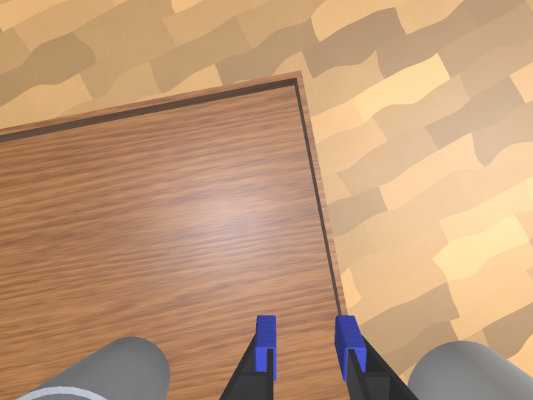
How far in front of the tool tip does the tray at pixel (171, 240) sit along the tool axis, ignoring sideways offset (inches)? 4.7
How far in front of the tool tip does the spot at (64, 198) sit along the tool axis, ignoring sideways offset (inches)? 4.9
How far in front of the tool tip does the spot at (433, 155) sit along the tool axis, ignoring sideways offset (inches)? 5.5
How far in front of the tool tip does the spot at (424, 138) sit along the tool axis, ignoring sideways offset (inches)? 5.6
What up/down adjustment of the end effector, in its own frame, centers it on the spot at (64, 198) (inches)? 0.3 up
